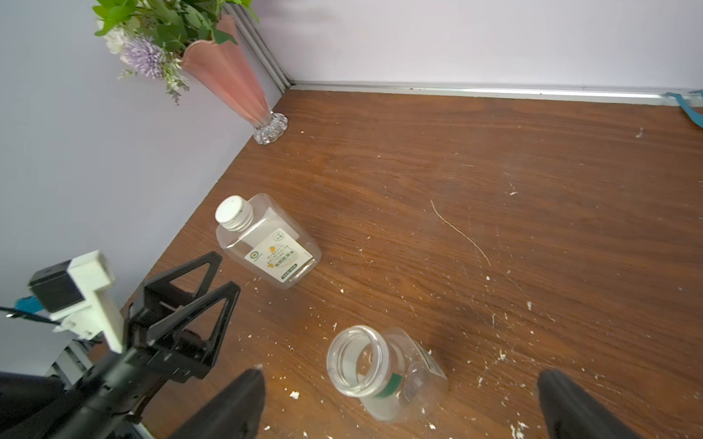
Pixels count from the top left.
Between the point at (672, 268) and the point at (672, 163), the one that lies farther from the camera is the point at (672, 163).
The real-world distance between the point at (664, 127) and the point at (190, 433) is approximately 60.7 cm.
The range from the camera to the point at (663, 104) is 38.5 cm.
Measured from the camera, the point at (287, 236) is 42.8 cm away.
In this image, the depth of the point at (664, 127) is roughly 37.0 cm.
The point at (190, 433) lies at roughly 7.0 cm from the camera.
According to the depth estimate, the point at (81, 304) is 29.6 cm from the camera.
